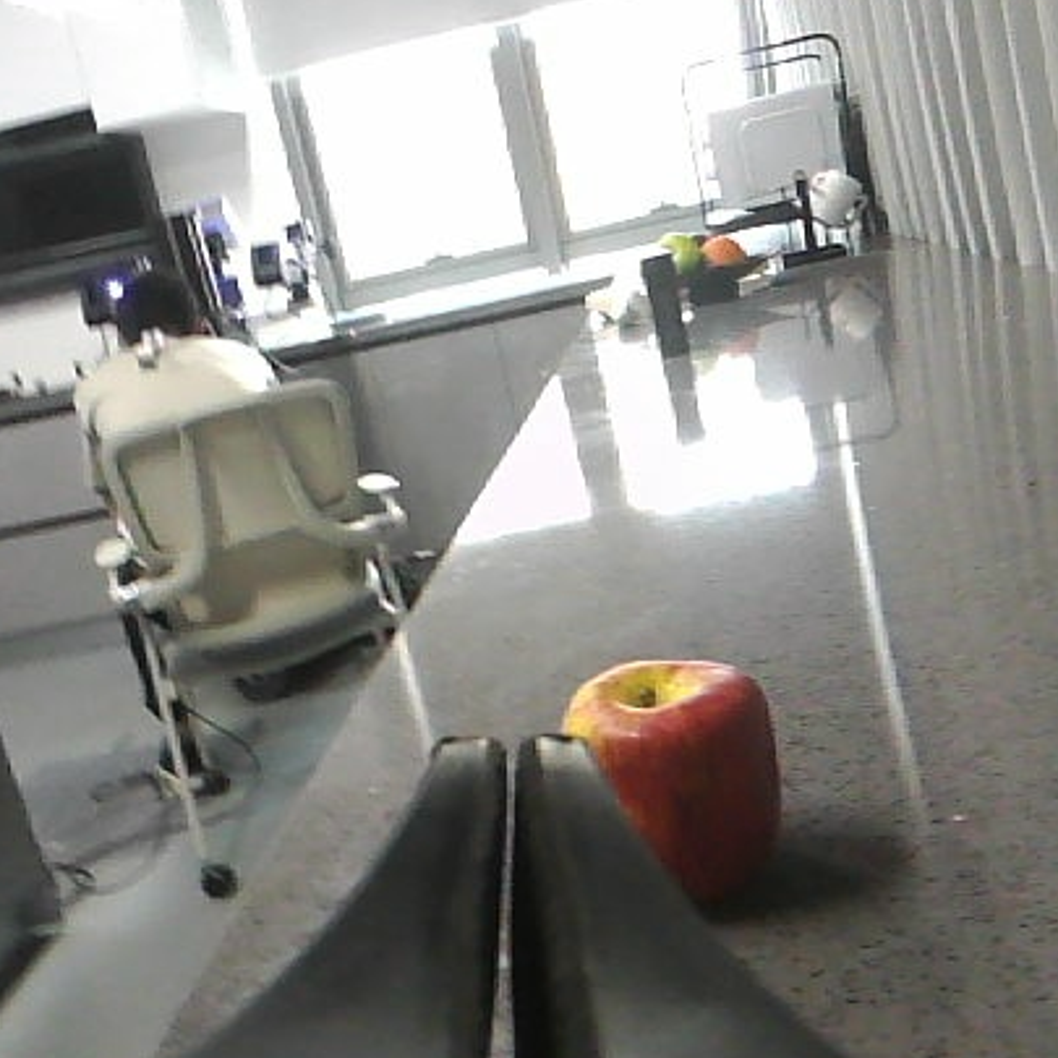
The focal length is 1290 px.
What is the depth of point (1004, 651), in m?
0.524
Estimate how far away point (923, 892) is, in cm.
37.0
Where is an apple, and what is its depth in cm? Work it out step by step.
Location: (680, 737)
Edges: (629, 663), (769, 856)
Size in pixels = √((769 - 629)² + (856 - 663)²) = 238 px
Physical size ≈ 7.3 cm
Distance = focal length × physical size / size in pixels = 1290 × 7.3 / 238 = 39.6 cm
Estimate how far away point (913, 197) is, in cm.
251.3
